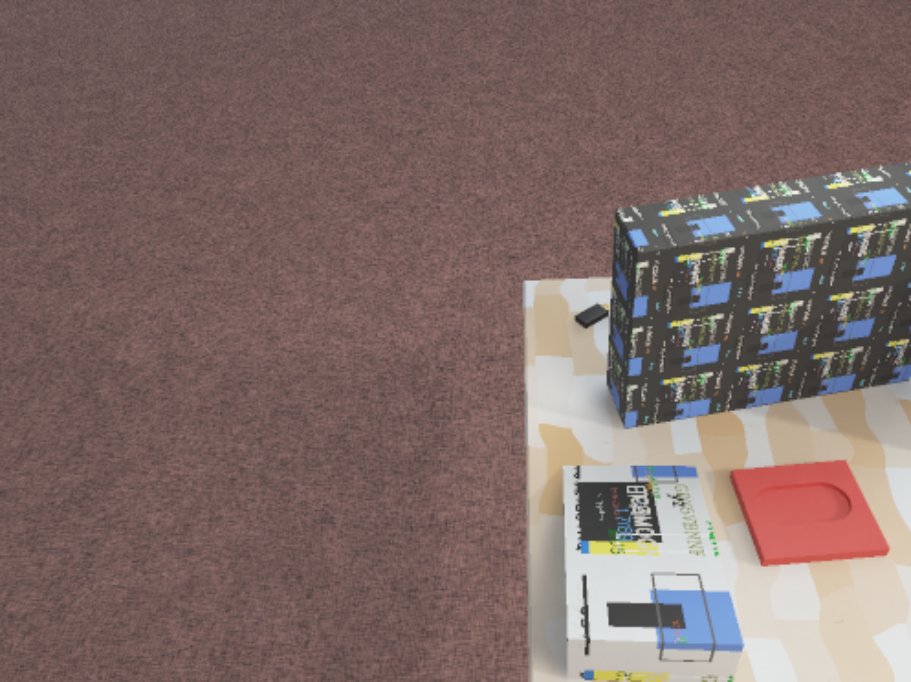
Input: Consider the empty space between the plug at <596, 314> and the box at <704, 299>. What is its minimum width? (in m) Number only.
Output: 0.061
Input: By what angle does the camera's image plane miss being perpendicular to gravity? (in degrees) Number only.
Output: 47
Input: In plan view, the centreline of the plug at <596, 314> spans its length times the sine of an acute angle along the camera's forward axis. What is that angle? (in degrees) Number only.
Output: 35
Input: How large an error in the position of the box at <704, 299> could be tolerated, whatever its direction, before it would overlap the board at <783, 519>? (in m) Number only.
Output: 0.054
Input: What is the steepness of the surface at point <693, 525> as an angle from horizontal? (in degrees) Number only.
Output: 17
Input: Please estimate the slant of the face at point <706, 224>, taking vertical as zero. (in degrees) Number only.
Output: 90
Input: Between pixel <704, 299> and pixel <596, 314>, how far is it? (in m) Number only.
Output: 0.159
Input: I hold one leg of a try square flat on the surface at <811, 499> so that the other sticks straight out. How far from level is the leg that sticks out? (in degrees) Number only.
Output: 90
